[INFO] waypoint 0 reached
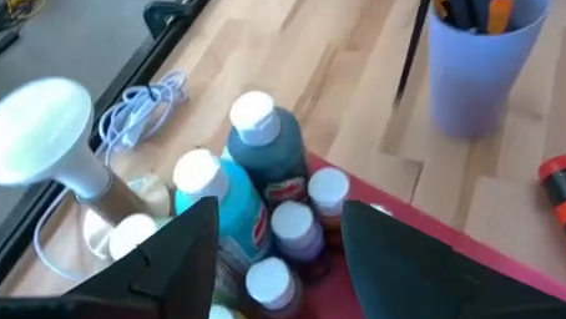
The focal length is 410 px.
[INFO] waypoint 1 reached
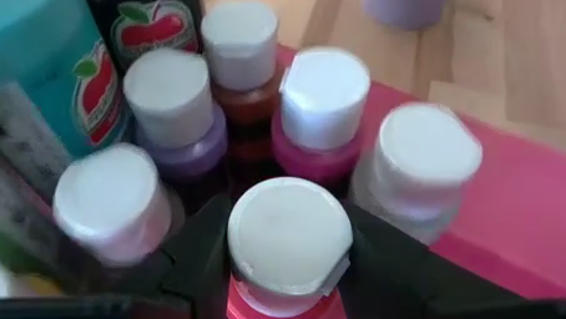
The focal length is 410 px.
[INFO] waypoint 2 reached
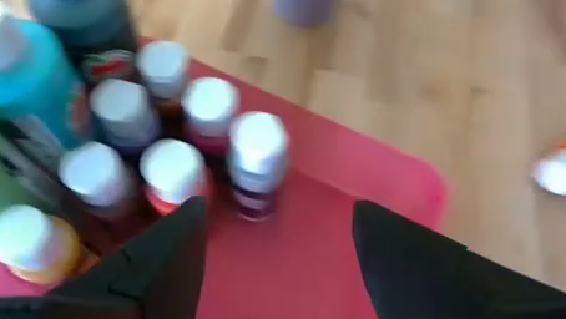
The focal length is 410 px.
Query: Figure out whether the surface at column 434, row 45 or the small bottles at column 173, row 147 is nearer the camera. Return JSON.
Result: {"result": "small bottles at column 173, row 147"}
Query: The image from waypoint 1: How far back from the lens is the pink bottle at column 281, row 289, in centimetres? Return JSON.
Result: {"result_cm": 8.0}
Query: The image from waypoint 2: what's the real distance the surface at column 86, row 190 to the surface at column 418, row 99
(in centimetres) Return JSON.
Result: {"result_cm": 27.0}
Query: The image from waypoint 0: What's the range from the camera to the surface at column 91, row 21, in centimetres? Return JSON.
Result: {"result_cm": 230.7}
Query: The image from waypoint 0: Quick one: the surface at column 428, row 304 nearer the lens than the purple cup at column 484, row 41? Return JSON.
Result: {"result": true}
